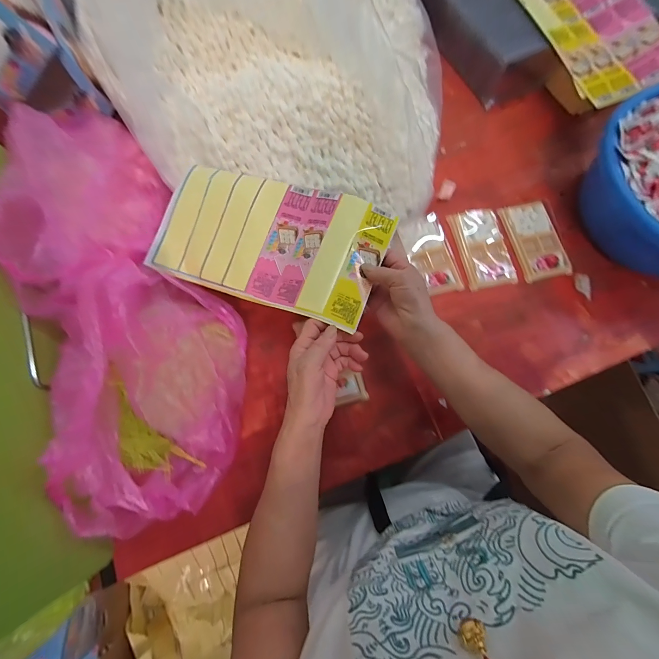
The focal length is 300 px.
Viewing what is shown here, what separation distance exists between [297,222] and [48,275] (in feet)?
0.998

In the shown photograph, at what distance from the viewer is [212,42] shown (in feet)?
1.811

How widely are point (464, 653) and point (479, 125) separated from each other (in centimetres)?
73.5

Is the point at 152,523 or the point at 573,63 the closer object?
the point at 152,523

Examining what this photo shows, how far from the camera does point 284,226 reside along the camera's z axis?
0.420m

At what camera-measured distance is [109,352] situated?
14.65 inches

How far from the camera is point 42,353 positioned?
0.382m

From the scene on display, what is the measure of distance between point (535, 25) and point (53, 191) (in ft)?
2.679

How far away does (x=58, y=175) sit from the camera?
0.378 m

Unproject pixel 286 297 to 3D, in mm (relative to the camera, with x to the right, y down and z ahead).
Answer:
(-55, -41, 389)

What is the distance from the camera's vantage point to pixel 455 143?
57.2 cm

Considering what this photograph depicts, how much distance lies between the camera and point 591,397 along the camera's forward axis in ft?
2.364

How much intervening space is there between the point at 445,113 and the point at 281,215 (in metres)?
0.419

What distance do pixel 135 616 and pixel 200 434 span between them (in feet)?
2.651

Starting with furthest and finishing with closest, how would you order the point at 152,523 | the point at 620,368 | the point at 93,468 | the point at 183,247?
the point at 620,368
the point at 183,247
the point at 152,523
the point at 93,468

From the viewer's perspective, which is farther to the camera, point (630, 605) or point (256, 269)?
point (256, 269)

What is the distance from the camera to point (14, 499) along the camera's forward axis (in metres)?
0.367

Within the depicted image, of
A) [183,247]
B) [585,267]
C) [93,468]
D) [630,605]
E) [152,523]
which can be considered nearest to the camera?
[630,605]

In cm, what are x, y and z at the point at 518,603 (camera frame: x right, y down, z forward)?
(13.0, 18.9, 21.0)

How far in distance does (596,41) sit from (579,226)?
0.327 meters

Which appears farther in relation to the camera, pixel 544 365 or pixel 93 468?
pixel 544 365

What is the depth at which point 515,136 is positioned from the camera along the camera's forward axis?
0.564 meters

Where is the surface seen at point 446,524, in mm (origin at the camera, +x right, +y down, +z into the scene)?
(122, 204, 317)
